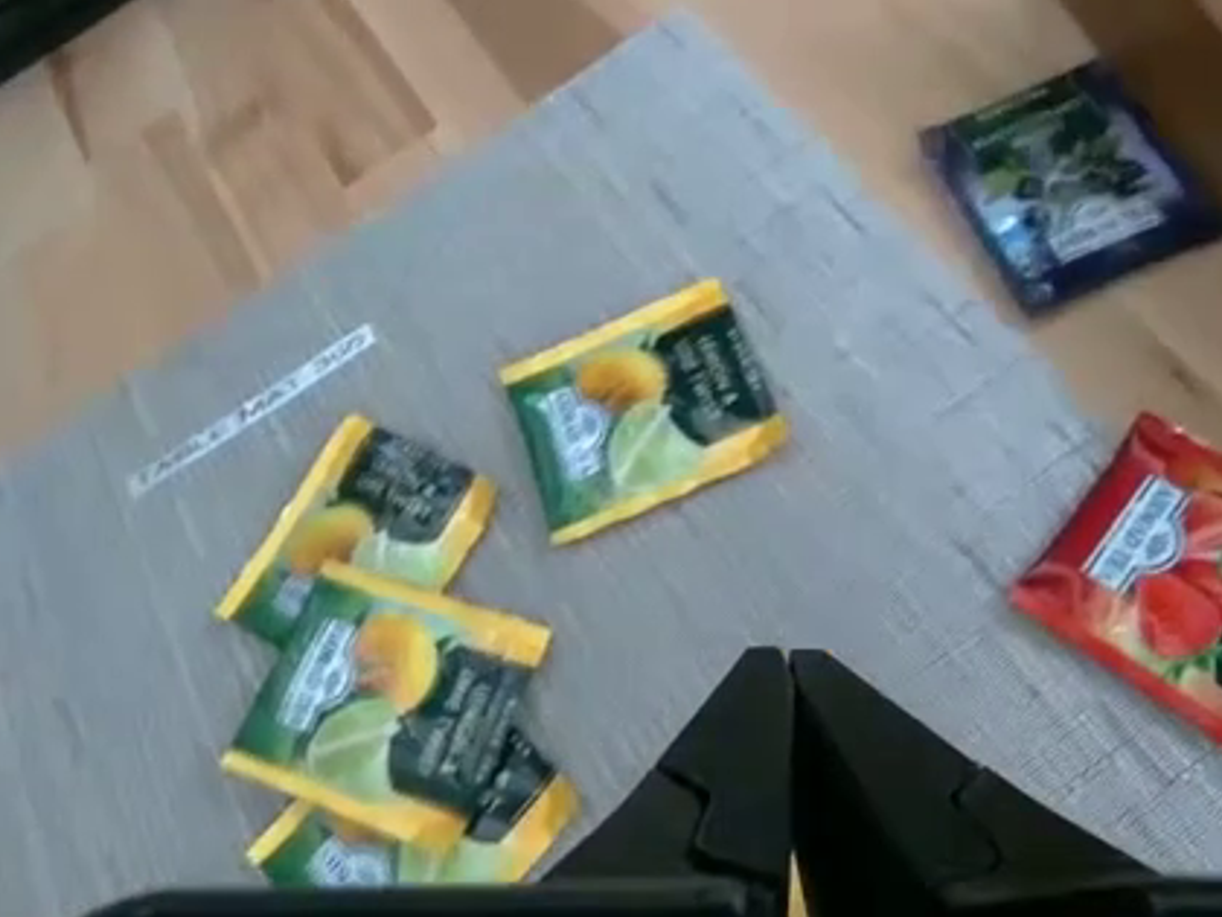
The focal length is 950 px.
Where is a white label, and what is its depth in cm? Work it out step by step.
Pixel: (1141, 548)
Opposite edges: (1115, 519), (1175, 561)
Size in the image = √((1175 - 1115)² + (561 - 519)²) = 73 px
Actual size ≈ 1.7 cm
Depth = focal length · actual size / size in the image = 950 · 1.7 / 73 = 22.1 cm
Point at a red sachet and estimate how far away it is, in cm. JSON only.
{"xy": [1211, 580], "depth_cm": 23.1}
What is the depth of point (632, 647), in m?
0.260
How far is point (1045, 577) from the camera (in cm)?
23.9
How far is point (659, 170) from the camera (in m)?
0.322
